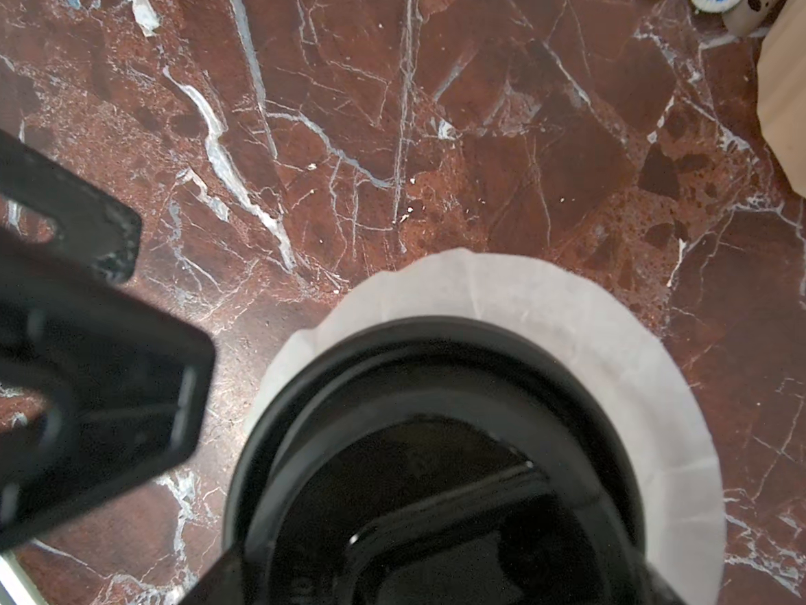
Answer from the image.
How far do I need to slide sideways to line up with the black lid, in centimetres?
Right by 0.1 centimetres.

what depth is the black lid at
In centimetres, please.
Approximately 8.4 centimetres.

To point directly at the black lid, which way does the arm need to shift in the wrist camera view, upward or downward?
Up.

